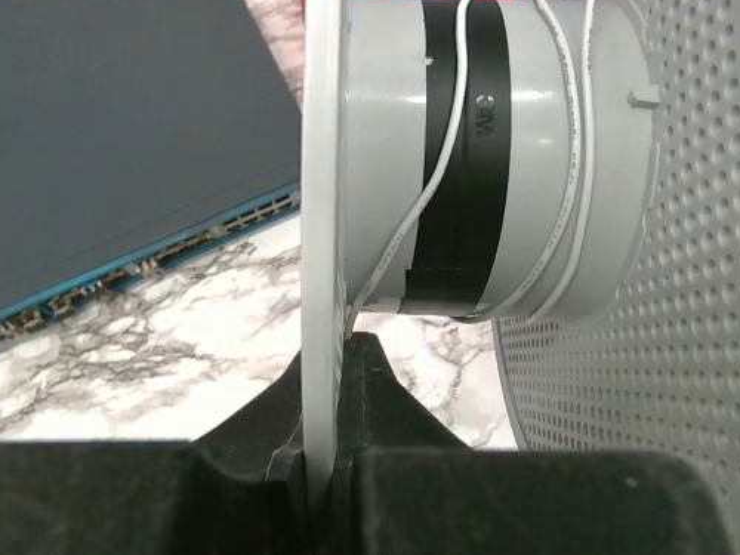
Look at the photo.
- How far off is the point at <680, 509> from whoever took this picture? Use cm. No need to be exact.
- Estimated at 3 cm.
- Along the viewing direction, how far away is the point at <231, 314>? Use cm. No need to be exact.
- 44 cm, roughly.
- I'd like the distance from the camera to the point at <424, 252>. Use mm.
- It's 124 mm away.
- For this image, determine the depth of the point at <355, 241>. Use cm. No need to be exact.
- That's 12 cm.
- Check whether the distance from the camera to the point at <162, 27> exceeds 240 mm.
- yes
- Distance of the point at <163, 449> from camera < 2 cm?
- no
